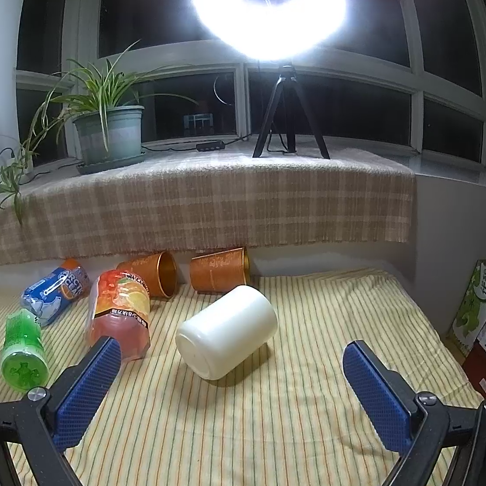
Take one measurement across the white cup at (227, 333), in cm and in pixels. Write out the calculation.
Actual span ~ 6.6 cm
Endpoints: (208, 307), (246, 357)
Span in pixels = sqrt((246 - 208)**2 + (357 - 307)**2) = 63 px
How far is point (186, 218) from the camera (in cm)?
39.6
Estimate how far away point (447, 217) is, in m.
0.407
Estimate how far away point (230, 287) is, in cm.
39.1
